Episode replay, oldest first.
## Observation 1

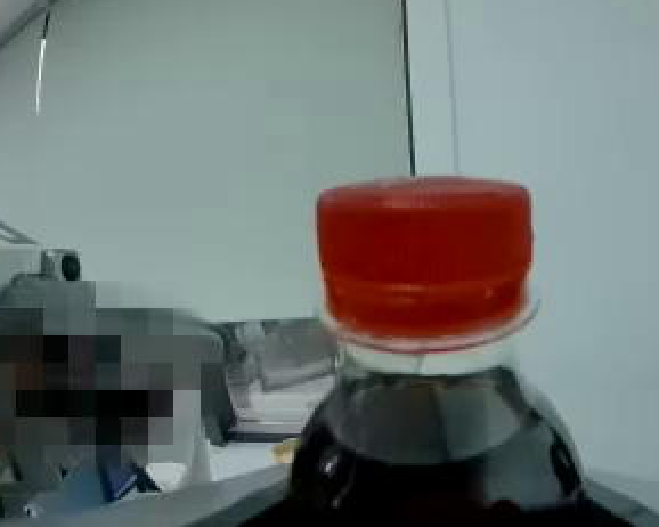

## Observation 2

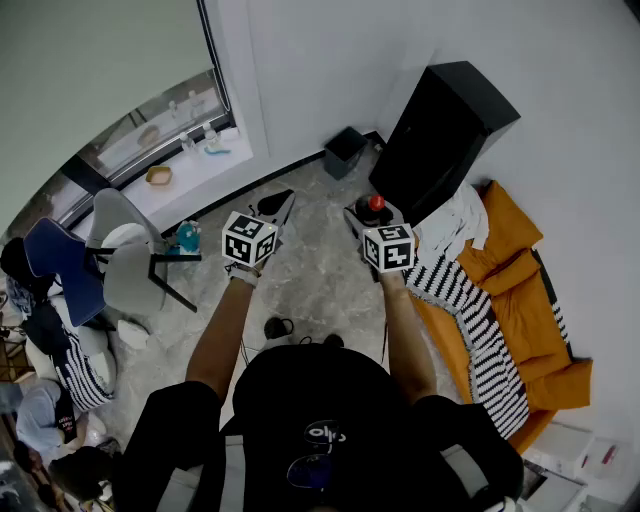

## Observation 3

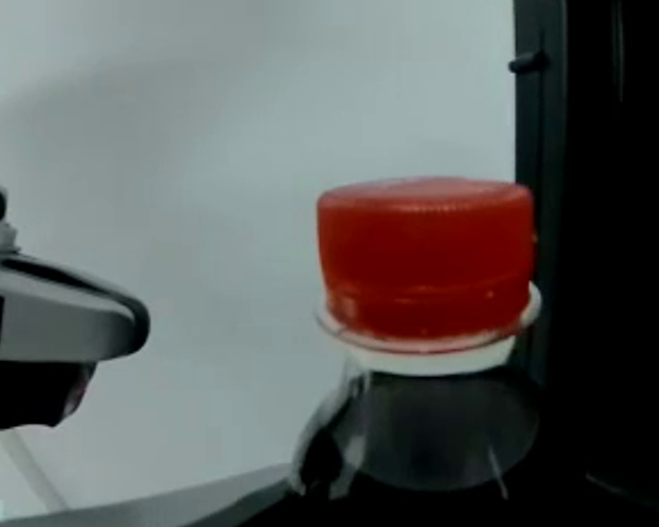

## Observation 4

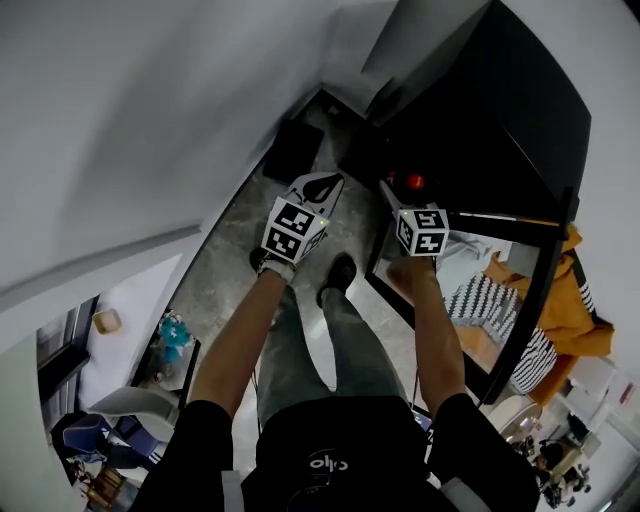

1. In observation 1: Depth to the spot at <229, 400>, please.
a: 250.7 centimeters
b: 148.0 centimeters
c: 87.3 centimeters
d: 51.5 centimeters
b: 148.0 centimeters
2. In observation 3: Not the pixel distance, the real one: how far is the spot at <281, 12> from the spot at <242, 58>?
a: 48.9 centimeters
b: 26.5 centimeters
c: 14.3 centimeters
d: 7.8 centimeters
d: 7.8 centimeters
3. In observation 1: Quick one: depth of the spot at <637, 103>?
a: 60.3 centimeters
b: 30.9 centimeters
a: 60.3 centimeters
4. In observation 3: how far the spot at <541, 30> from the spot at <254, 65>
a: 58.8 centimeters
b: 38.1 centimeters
b: 38.1 centimeters
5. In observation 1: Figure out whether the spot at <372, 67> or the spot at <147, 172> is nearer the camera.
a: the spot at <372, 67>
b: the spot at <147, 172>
a: the spot at <372, 67>
